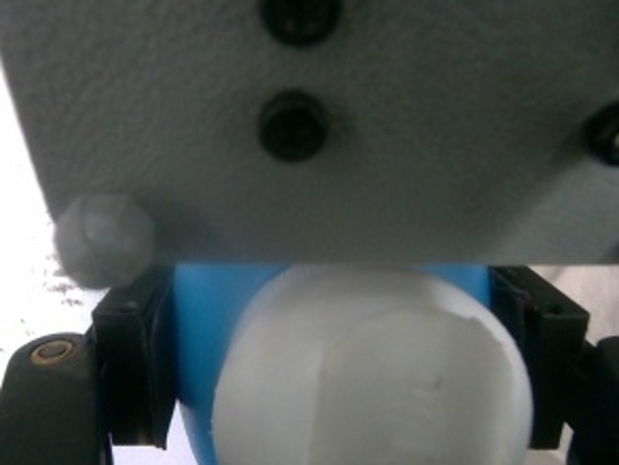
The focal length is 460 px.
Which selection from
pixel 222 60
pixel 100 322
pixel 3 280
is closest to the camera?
pixel 222 60

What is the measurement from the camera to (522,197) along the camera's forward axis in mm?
51

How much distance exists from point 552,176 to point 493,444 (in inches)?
1.27

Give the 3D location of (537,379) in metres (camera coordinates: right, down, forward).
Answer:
(0.037, 0.024, 0.078)

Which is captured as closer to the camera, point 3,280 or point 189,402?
point 189,402

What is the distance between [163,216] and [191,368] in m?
0.04

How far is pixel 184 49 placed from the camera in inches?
1.57

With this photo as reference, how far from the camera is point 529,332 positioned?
78mm

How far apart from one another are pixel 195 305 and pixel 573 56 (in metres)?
0.06

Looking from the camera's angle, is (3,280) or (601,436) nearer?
(601,436)

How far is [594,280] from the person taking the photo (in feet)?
1.19

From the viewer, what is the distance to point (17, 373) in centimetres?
6.3

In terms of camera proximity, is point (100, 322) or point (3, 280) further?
point (3, 280)

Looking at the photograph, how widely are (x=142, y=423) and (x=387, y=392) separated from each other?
0.04 metres

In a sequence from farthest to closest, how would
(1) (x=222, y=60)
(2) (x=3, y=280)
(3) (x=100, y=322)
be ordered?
1. (2) (x=3, y=280)
2. (3) (x=100, y=322)
3. (1) (x=222, y=60)

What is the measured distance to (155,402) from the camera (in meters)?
0.07

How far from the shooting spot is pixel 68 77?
0.04m

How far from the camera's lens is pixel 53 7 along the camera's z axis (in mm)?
37

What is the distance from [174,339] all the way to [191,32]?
0.06 metres

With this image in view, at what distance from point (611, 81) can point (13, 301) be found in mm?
361

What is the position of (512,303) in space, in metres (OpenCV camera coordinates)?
(0.035, 0.012, 0.082)

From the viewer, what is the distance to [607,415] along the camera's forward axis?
0.07 m

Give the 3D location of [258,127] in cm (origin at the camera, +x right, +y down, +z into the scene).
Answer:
(-0.5, -1.0, 4.4)
